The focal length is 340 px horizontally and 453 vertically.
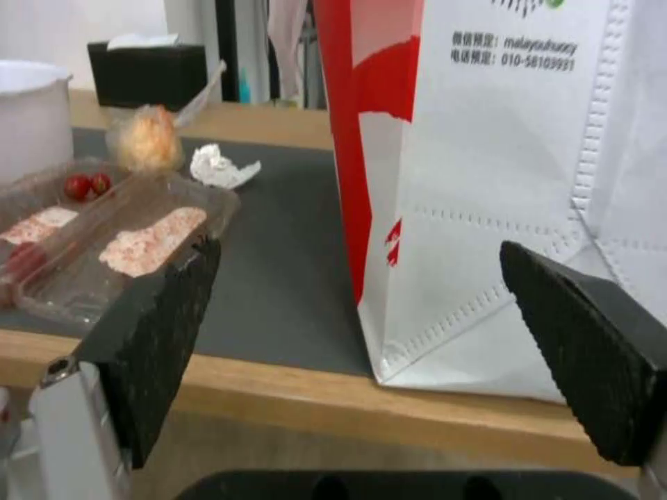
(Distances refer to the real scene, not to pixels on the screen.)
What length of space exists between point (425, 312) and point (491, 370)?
0.050 m

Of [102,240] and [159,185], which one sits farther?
[159,185]

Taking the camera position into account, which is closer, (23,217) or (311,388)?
(311,388)

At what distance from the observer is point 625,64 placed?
15.9 centimetres

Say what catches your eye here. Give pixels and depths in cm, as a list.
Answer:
- tray (117,236): 32.6 cm
- takeout bag (486,173): 18.3 cm

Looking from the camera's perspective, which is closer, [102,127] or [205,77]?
[102,127]

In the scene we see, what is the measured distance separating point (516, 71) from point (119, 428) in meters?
0.193

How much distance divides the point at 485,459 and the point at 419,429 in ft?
0.157

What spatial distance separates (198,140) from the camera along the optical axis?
59.3 cm

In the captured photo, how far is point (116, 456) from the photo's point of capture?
0.224ft

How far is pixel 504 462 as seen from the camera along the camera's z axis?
22.3 centimetres

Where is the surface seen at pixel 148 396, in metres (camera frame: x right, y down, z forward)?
(-0.046, 0.027, 0.082)

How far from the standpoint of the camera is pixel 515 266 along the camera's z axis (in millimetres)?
118

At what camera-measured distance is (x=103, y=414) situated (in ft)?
0.229

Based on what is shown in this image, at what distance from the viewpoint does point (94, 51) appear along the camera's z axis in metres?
0.692

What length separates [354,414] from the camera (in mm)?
221

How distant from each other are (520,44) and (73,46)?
1035 millimetres

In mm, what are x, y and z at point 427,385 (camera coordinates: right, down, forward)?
(60, 66, 221)
